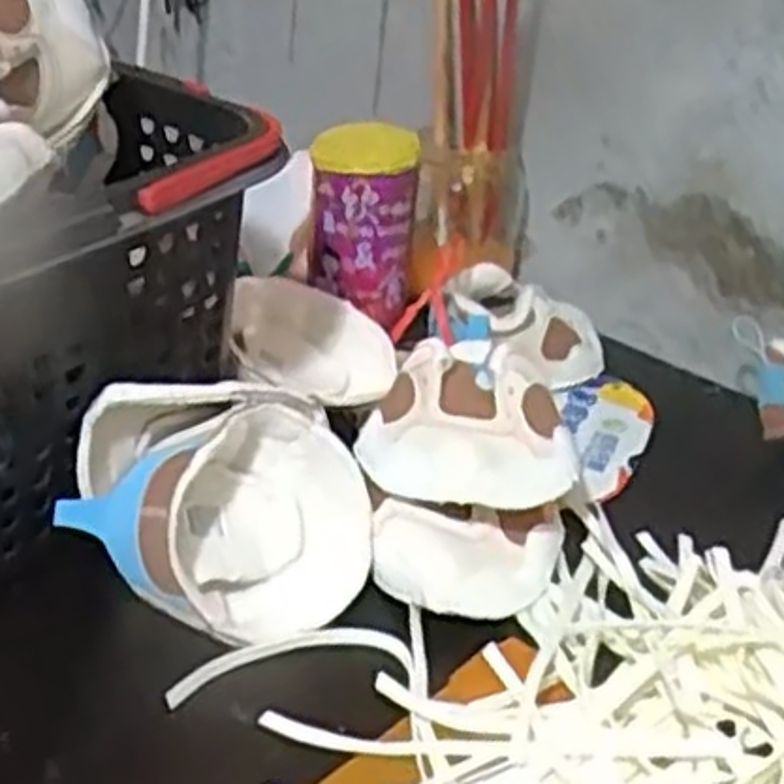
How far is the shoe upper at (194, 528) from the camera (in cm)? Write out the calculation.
Endpoints: (54, 512), (371, 512)
Real size ≈ 13.9 cm
Apparent size = 371 - 54 = 317 px
Focal length ≈ 1210 px
Distance = focal length · real size / apparent size = 1210 · 13.9 / 317 = 53.1 cm
